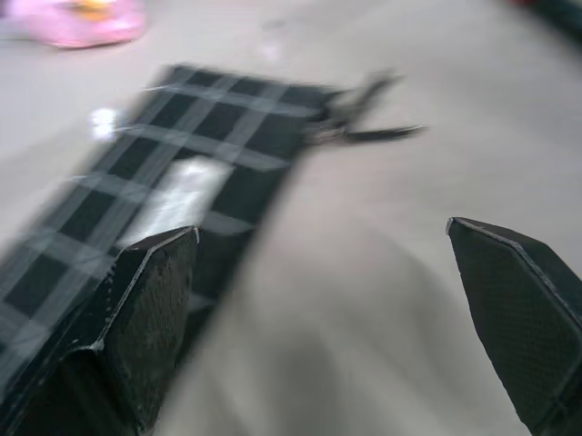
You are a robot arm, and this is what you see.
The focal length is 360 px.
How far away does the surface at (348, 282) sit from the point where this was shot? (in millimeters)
Approx. 141 mm
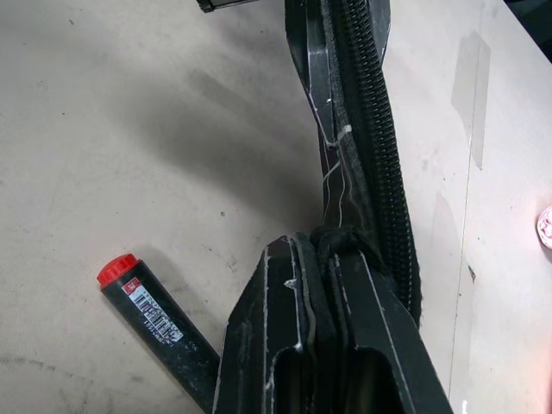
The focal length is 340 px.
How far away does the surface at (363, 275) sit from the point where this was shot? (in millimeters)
Approx. 72 mm
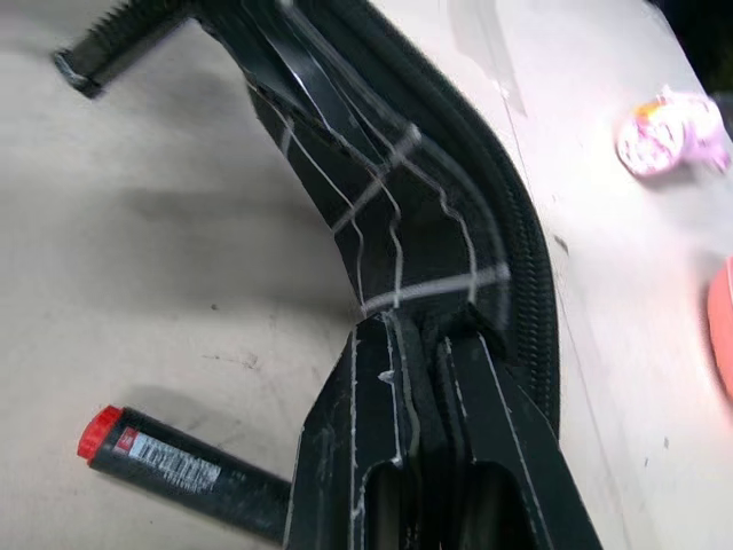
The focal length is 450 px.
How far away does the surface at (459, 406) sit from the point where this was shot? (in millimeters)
Approx. 64 mm
